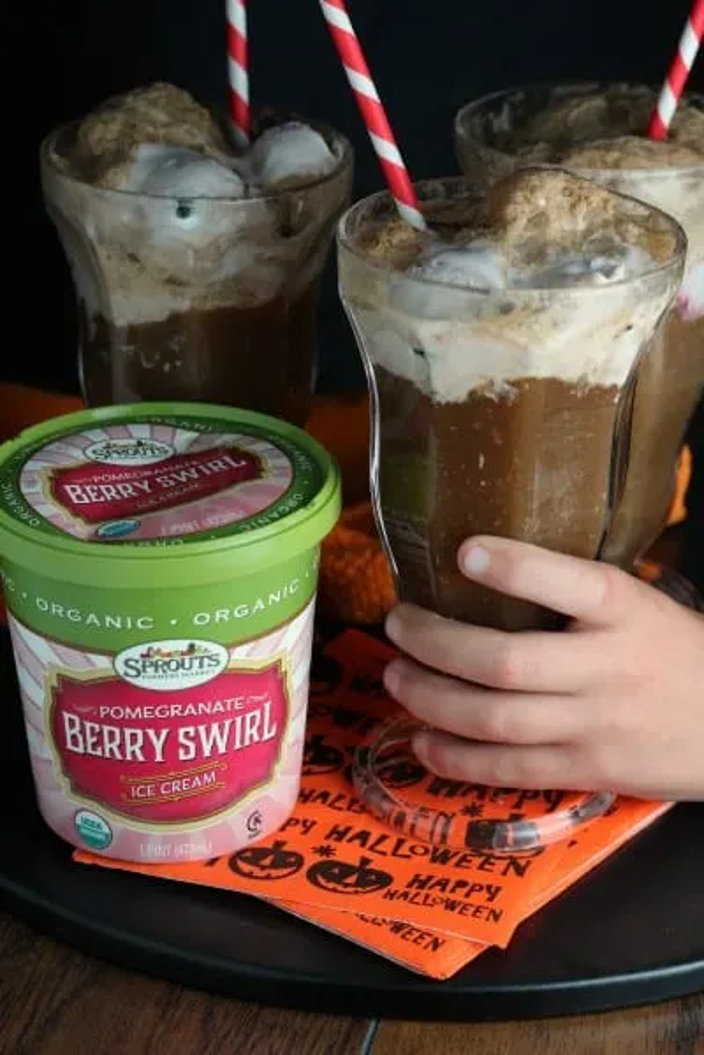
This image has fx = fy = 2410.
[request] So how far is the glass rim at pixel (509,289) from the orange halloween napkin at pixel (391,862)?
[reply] About 15.6 centimeters
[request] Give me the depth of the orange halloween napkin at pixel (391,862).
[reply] About 64.6 centimeters
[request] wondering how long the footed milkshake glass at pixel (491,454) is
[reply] About 17.3 centimeters
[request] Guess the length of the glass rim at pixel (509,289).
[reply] About 9.3 centimeters
